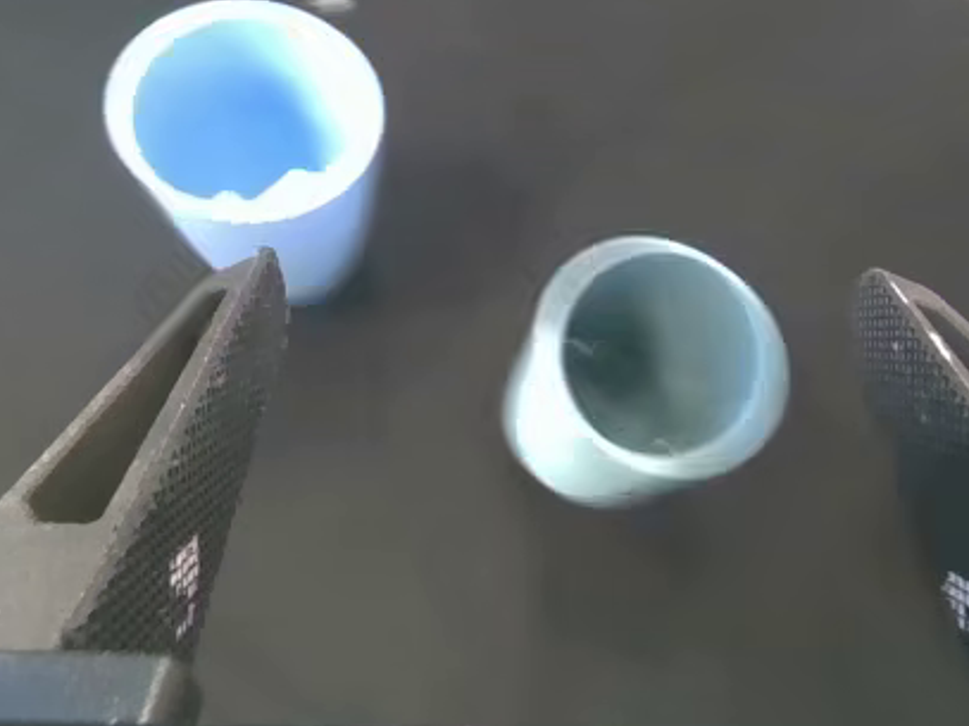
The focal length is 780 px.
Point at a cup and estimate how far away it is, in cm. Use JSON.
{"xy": [244, 98], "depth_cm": 27.6}
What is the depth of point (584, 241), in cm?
34.7
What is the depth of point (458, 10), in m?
0.384
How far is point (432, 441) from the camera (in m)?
0.308
